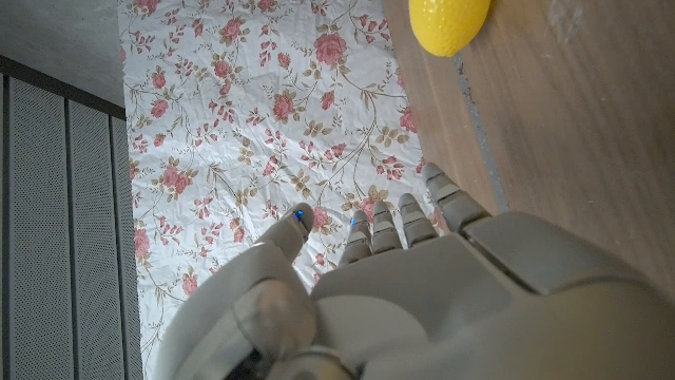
Range to the lemon located at [450, 24]?
Approx. 6.9 in.
Range to the point at [501, 141]?
Approx. 8.2 in.
Range to the point at [105, 154]?
Approx. 51.9 in.
Range to the point at [233, 78]?
Approx. 25.9 in.
Range to the point at [312, 84]?
Approx. 23.5 in.
Range to the point at [387, 19]?
Approx. 21.0 in.
